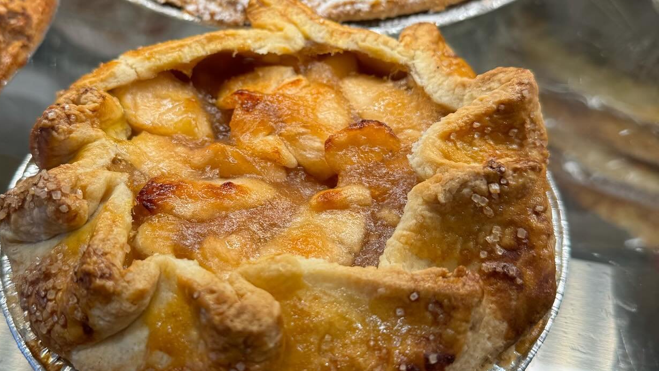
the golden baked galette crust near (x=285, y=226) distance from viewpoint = 30.8 centimeters
